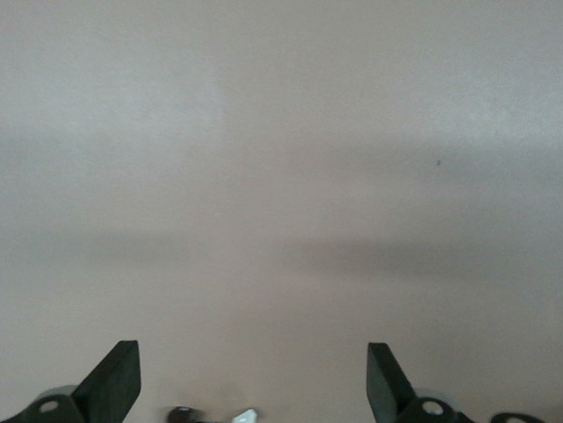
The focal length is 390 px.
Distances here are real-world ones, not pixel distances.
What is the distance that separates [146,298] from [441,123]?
0.317 meters

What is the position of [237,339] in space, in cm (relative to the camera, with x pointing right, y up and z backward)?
(-4.3, -12.7, -38.0)

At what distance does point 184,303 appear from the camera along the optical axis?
0.373 meters

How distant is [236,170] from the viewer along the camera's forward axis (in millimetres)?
346

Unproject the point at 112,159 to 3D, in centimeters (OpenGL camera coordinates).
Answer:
(-15.2, 4.7, -34.5)

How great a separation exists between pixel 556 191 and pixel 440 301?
0.468 ft

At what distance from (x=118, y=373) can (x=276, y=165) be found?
24.1 cm

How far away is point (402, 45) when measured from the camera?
324 millimetres

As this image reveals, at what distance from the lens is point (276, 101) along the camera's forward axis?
33.4 cm

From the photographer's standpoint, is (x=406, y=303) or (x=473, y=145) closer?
(x=473, y=145)

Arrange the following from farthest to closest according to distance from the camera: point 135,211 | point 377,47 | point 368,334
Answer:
point 368,334 → point 135,211 → point 377,47

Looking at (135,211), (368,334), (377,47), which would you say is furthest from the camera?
(368,334)

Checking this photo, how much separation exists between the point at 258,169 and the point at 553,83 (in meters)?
0.261

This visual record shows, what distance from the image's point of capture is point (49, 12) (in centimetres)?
32.1

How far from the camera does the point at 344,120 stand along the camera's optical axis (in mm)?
336

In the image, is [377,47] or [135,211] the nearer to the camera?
[377,47]

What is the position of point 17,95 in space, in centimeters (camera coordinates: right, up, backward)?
(-23.1, 10.2, -33.4)

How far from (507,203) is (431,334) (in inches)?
5.64

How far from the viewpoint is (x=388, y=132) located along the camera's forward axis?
33.8 centimetres

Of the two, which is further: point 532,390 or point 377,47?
point 532,390

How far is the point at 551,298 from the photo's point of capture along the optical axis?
1.208 feet

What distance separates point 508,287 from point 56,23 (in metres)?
0.469

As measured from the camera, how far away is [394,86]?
13.00 inches
